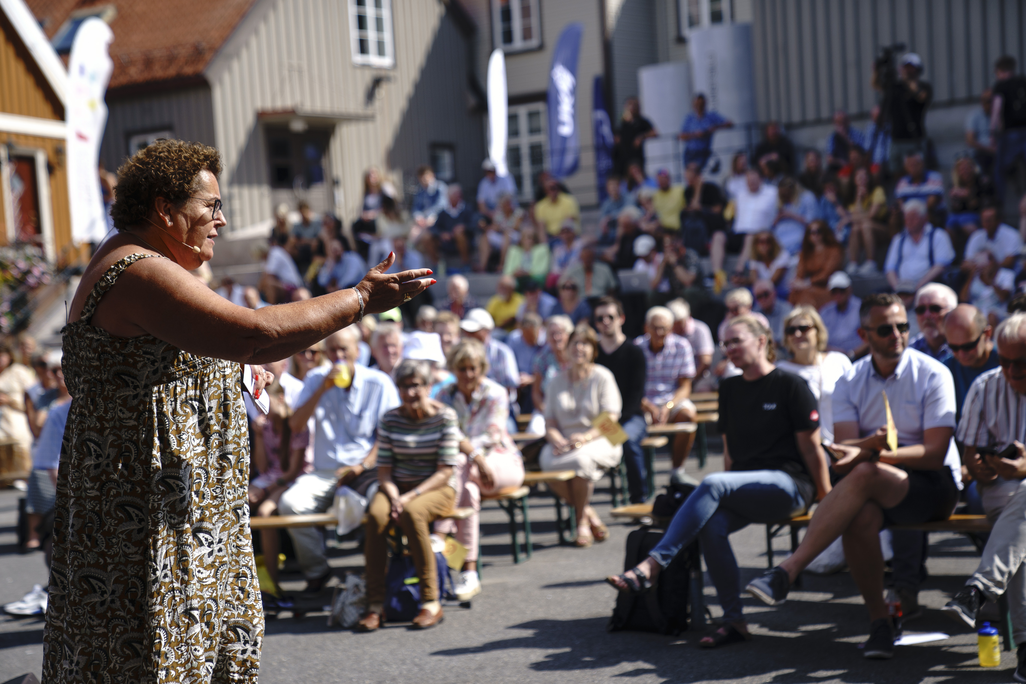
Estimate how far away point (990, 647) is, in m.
4.383
